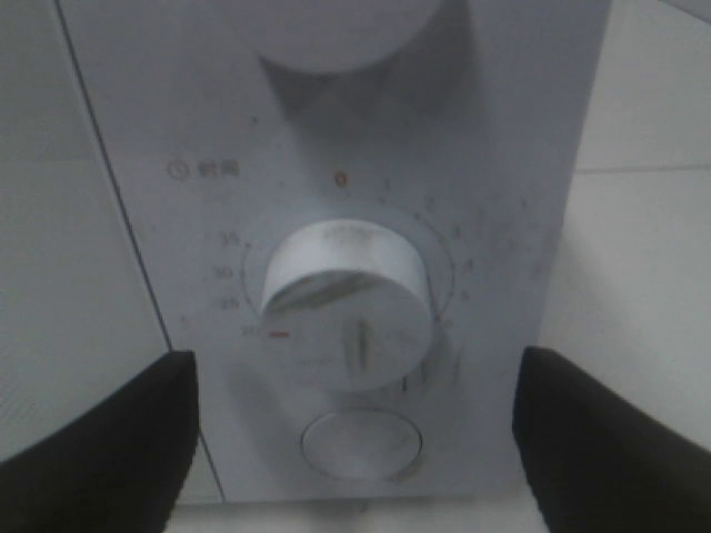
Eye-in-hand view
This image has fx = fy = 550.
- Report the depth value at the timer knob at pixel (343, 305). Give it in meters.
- approx. 0.11 meters
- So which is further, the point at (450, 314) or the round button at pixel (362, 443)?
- the round button at pixel (362, 443)
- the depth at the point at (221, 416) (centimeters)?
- approx. 16 centimeters
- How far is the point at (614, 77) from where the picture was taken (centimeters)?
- approx. 55 centimeters
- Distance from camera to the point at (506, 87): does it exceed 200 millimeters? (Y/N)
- N
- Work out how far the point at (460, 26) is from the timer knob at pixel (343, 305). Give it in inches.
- approx. 2 inches
